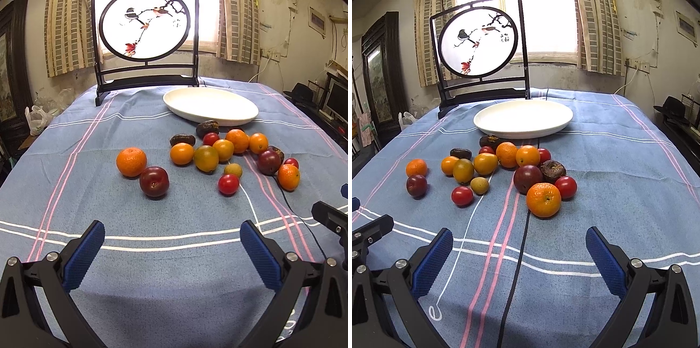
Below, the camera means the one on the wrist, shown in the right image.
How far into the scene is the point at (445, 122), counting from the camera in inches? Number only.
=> 19.5
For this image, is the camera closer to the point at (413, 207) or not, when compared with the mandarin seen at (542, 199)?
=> No.
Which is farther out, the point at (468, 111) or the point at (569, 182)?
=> point at (468, 111)
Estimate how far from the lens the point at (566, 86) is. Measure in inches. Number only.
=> 43.6
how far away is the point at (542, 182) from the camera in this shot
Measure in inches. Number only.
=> 8.8
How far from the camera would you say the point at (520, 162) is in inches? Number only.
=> 9.7
